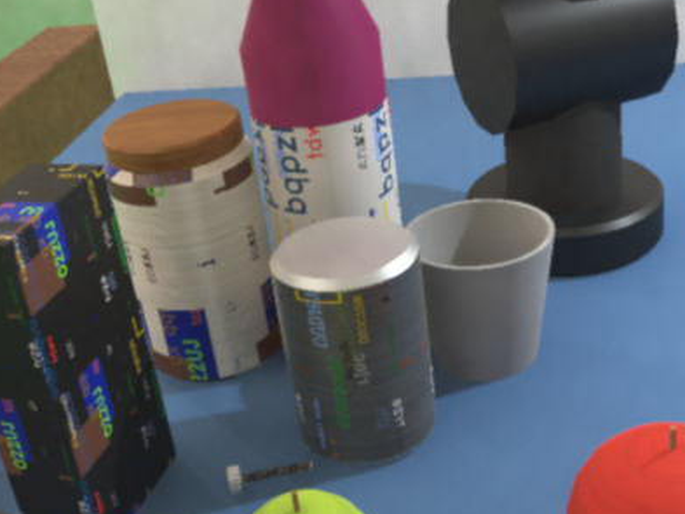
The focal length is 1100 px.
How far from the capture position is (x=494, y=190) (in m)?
0.750

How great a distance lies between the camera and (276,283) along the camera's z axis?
53.0 centimetres

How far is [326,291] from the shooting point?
50.9 cm

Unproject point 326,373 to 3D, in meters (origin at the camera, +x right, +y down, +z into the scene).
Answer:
(-0.008, 0.057, 0.533)

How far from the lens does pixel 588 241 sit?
2.251 ft

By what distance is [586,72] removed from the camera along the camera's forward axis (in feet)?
2.142

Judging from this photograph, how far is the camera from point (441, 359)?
2.040ft

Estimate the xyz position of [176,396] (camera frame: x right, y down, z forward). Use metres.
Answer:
(-0.096, 0.081, 0.639)

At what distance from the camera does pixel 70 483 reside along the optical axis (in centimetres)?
50.3

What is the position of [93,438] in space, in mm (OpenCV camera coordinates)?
(-115, 84, 510)

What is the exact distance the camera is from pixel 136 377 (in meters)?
0.545

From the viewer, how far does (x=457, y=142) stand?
927mm
